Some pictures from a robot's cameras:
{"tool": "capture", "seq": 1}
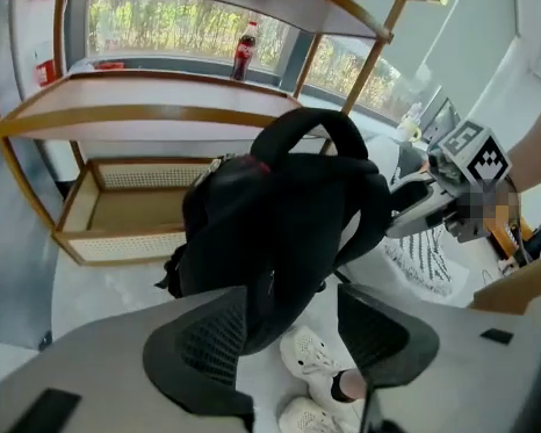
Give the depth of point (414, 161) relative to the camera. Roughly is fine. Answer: Depth: 88 cm.
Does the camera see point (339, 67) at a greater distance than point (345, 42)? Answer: Yes
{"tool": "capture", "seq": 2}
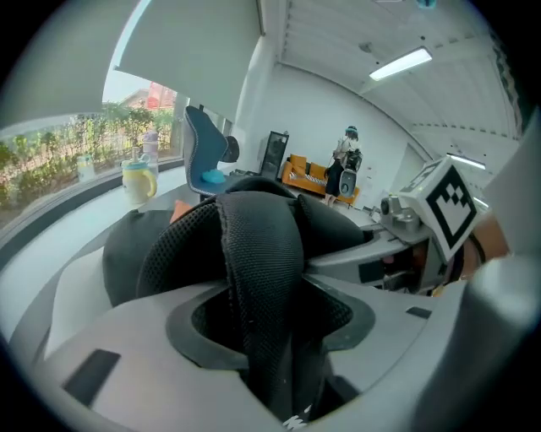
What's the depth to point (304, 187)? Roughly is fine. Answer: It's roughly 296 cm from the lens.
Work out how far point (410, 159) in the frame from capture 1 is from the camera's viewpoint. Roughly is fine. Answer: The camera is 87 cm from point (410, 159) in the frame from capture 1.
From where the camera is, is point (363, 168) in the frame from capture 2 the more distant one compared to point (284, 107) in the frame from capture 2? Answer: Yes
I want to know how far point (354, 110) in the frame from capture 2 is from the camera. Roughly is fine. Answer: About 261 cm from the camera.
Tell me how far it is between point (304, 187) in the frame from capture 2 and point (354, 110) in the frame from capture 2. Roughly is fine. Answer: ~277 cm
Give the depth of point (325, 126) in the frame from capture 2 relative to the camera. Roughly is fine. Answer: Maybe 289 cm.
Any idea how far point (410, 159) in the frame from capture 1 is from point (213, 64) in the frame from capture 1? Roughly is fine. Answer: About 123 cm apart.
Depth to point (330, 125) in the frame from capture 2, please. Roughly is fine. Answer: Roughly 287 cm.
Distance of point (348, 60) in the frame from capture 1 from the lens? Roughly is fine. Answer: Roughly 75 cm.
